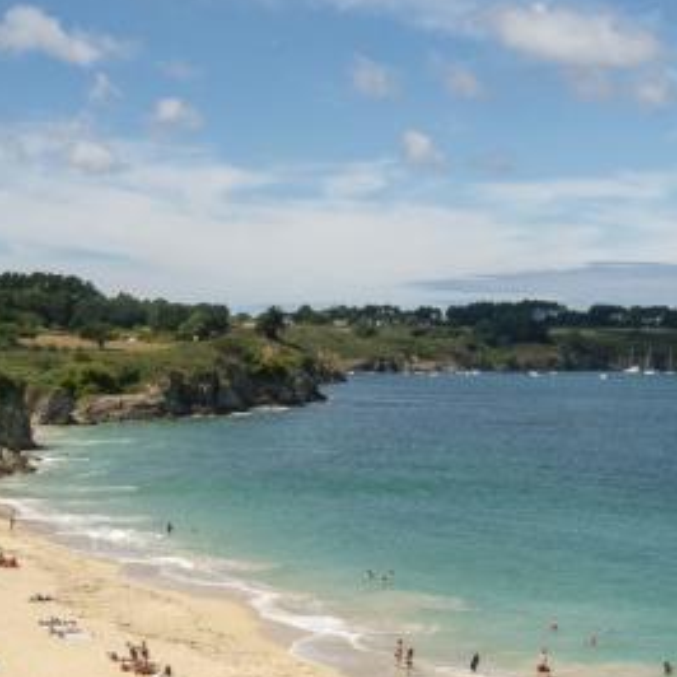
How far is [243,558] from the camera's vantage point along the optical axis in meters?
58.2

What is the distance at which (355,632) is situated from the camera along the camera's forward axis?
145ft

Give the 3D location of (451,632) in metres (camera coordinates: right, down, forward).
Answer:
(4.26, 11.13, 44.11)

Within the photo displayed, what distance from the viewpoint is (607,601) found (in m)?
48.2

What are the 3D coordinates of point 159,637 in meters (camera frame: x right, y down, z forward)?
(-6.51, 10.90, 42.27)

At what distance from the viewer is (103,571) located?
53854 millimetres

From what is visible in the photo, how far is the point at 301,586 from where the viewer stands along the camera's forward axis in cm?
5210

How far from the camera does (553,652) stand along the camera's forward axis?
4123 cm

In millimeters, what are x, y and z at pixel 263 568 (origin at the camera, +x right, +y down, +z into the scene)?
(-3582, 11045, 55901)

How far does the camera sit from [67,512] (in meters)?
71.8

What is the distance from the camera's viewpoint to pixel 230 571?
181ft

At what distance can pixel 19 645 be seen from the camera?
40.0 metres
